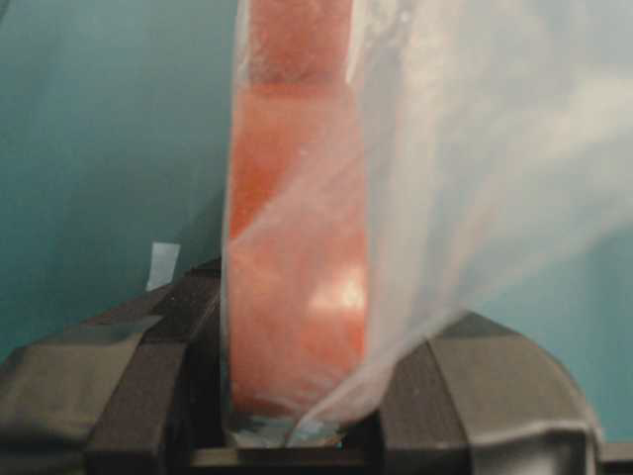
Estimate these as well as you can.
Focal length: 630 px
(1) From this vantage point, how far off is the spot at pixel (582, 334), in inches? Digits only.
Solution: 6.3
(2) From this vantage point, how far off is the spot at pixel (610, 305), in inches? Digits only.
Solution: 6.4
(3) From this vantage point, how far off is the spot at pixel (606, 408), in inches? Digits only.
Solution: 6.1
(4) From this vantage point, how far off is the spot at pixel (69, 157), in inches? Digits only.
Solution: 6.1
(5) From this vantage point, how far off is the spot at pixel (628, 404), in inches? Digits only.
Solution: 6.1
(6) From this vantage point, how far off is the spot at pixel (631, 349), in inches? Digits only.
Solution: 6.3
